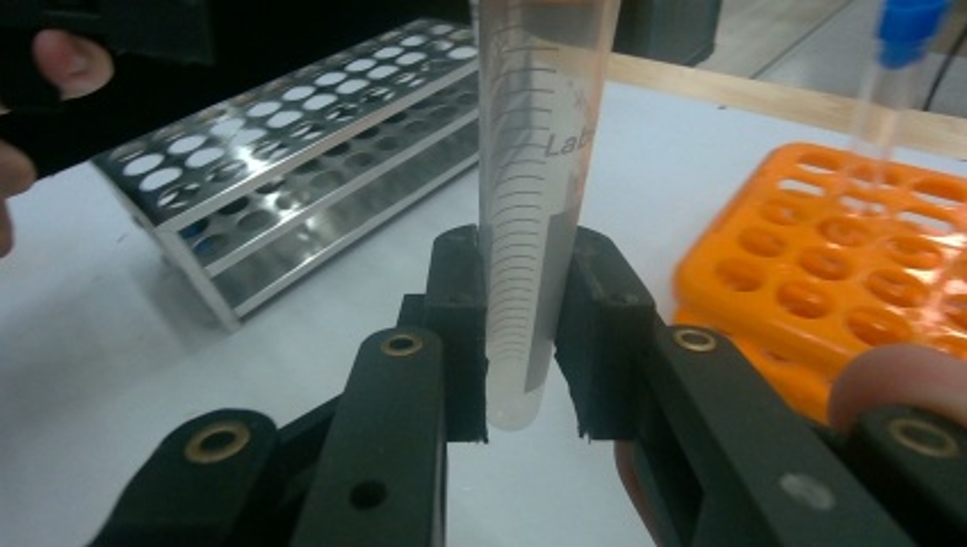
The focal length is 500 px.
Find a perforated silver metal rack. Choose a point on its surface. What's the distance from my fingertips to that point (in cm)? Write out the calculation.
Where the fingertips would meet: at (522, 302), depth ≈ 11.2 cm
Perforated silver metal rack: at (256, 185), depth ≈ 23.6 cm
Forward = object depth − fingertip depth = 23.6 − 11.2 = 12.4 cm
Right of the fingertips ≈ -11.7 cm
Down from the fingertips ≈ -4.8 cm
Straight-line distance = √(forward² + right² + down²) = √(12.4² + (-11.7)² + (-4.8)²) = 17.7 cm
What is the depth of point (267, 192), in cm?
25.8
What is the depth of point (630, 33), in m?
1.421
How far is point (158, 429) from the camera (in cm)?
22.1
